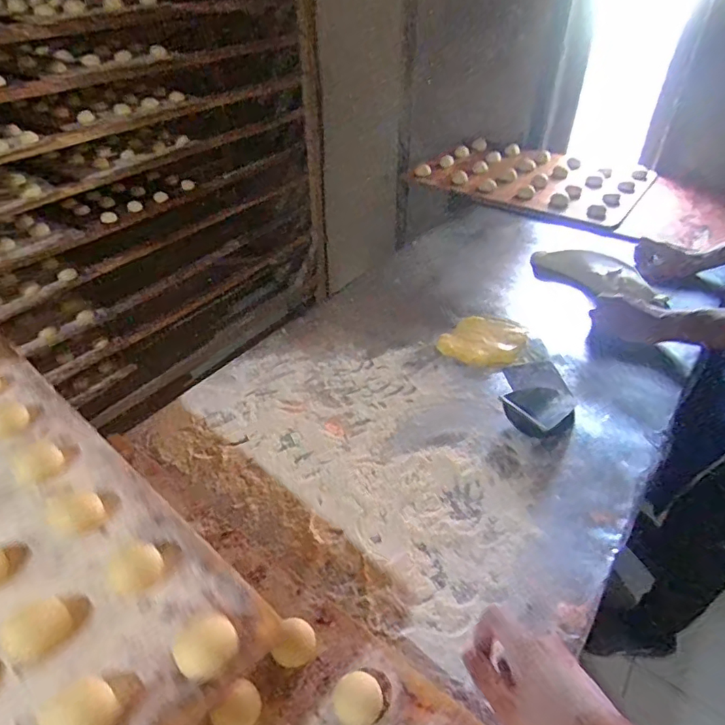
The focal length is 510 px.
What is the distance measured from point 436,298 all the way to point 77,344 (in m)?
1.216

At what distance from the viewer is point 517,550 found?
0.609 metres

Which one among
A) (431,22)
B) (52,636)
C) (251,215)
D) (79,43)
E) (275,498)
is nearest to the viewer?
(52,636)

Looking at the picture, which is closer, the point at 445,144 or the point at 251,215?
the point at 445,144

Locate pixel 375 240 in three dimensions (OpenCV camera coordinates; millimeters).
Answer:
(59, -545, 2293)

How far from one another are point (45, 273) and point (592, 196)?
153.3cm

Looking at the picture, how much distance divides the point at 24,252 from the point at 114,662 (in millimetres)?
1456

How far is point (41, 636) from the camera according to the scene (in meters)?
0.372

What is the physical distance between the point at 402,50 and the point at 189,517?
172.5 cm

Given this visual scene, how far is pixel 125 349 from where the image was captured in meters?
1.766

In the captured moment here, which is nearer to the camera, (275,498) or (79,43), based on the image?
(275,498)

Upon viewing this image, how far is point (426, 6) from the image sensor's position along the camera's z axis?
161.0 cm

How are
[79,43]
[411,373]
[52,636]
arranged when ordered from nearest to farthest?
[52,636], [411,373], [79,43]

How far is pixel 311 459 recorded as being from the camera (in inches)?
28.31

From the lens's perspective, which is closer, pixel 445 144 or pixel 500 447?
pixel 500 447

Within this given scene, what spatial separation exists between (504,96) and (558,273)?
0.772 meters

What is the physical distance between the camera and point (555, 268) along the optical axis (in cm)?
110.0

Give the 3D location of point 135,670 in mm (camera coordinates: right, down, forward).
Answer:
(-162, 219, 366)

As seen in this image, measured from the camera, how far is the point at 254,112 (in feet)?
5.795

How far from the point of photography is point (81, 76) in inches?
57.89

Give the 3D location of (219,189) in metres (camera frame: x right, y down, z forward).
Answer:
(-0.511, -0.618, 1.834)

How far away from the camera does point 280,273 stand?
88.19 inches

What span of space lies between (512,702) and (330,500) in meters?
0.320
